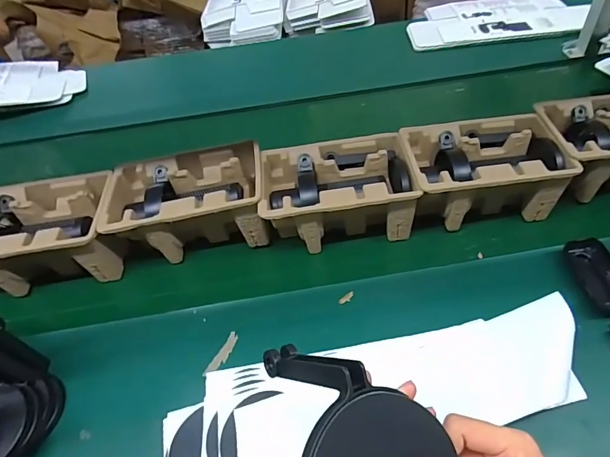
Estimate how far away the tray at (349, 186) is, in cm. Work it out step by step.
Endpoints: (258, 212), (419, 188)
True size: about 25.0 cm
Size in the image = sqrt((419 - 258)^2 + (212 - 188)^2) = 163 px
Focal length: about 400 px
Distance from the camera = focal length * true size / size in the image = 400 * 25.0 / 163 = 61.3 cm
